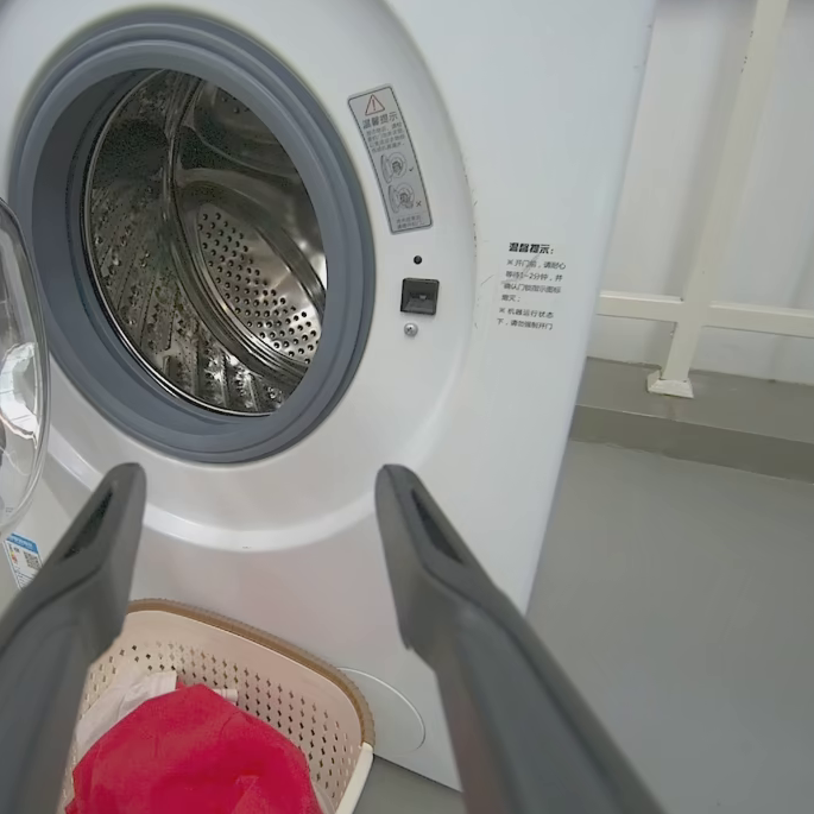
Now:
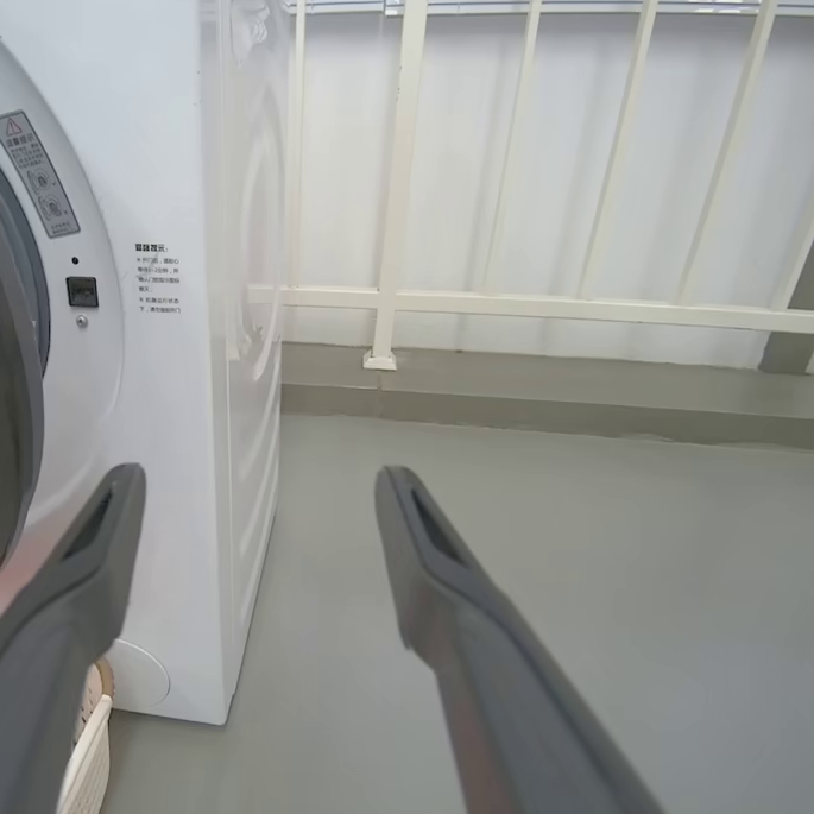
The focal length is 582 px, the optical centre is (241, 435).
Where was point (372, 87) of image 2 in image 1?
[700, 57]
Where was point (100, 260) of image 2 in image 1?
[452, 261]
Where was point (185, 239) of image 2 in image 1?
[579, 240]
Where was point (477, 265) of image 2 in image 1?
out of view
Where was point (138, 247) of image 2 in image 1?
[513, 247]
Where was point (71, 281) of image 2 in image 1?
[408, 283]
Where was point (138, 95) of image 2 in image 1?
[556, 60]
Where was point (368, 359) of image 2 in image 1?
[656, 381]
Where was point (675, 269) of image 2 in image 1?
out of view
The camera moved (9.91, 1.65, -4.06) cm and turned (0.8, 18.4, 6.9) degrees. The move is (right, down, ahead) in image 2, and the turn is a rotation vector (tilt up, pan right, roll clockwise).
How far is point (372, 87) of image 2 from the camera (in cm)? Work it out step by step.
In image 1: (700, 57)
Lens distortion: too large to triangulate
Estimated depth ≈ 123.1 cm
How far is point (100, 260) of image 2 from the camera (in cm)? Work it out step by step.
In image 1: (452, 261)
Lens distortion: small
Corrected for the turn = (452, 261) rotated by (-0.8, -18.4, -6.9) degrees = (236, 267)
Disparity in x = 236 − 100 = 136 px
Pixels from centre = 236 − 241 = -5 px
Depth = (focal length × move right − pixels from centre × move ahead) / disparity = (582 × 9.91 − (-5) × (-4.06)) / 136 = (5767.62 − 20.3) / 136 = 5747.32 / 136 = 42.3 cm
